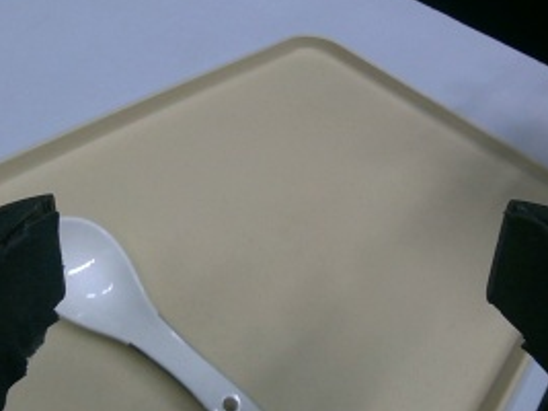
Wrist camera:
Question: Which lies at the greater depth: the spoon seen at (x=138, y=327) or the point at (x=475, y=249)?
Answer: point at (x=475, y=249)

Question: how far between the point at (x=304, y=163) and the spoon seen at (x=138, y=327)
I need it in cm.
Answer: 15.6

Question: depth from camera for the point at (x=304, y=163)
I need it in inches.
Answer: 11.9

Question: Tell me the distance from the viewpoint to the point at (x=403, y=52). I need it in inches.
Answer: 17.2

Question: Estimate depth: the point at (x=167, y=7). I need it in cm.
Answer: 40.6

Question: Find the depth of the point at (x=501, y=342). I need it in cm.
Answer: 24.5

